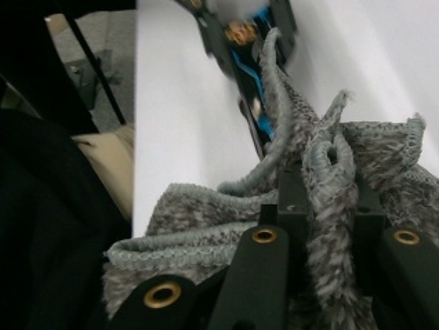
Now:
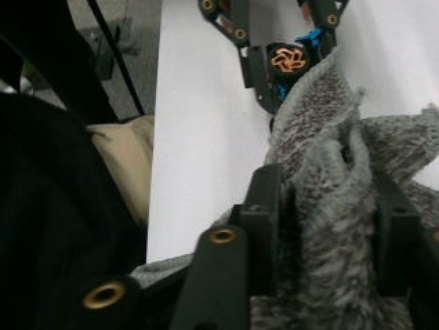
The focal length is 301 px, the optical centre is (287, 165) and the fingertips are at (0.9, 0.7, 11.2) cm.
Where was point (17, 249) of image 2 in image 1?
[8, 245]
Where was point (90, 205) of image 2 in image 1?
[78, 203]
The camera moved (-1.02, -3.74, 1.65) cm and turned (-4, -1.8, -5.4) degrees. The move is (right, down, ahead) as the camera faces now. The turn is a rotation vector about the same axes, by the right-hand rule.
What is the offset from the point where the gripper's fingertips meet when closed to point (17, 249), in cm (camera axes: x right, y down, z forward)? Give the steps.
In image 1: (8, 245)
Lens distortion: small
Corrected for the turn = (8, 245) rotated by (4, 1.8, 5.4) degrees = (23, 196)
Disparity in y = 196 - 249 = -53 px
Pixels from centre = 196 - 165 = 31 px
Depth = (focal length * move down - pixels from centre * move ahead) / disparity = (301 * (-3.74) - 31 * 1.65) / (-53) = (-1125.74 - 51.15) / (-53) = -1176.89 / (-53) = 22.2 cm
Right of the camera ~ -20.1 cm
Down from the camera ~ 6.3 cm
From the fingertips = (right, down, depth) - fingertips = (-20.1, 6.3, 22.2) - (0.9, 0.7, 11.2) = (-21.0, 5.6, 11.0) cm
If I closed now, would that point be between the fingertips? no
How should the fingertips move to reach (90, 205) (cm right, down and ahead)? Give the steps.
In image 1: (78, 203)
Lens distortion: small
Corrected for the turn = (78, 203) rotated by (4, 1.8, 5.4) degrees = (91, 162)
Disparity in y = 162 - 205 = -43 px
Pixels from centre = 162 - 165 = -3 px
Depth = (focal length * move down - pixels from centre * move ahead) / disparity = (301 * (-3.74) - (-3) * 1.65) / (-43) = (-1125.74 - (-4.95)) / (-43) = -1120.79 / (-43) = 26.1 cm
Right of the camera = (x - centre x) * depth / focal length = (90 - 287) * 26.1 / 301 = -17.1 cm
Down from the camera = (y - centre y) * depth / focal length = (205 - 165) * 26.1 / 301 = 3.5 cm
From the fingertips = (right, down, depth) - fingertips = (-17.1, 3.5, 26.1) - (0.9, 0.7, 11.2) = (-18.0, 2.8, 14.9) cm
If I closed now, would that point be between the fingertips? no
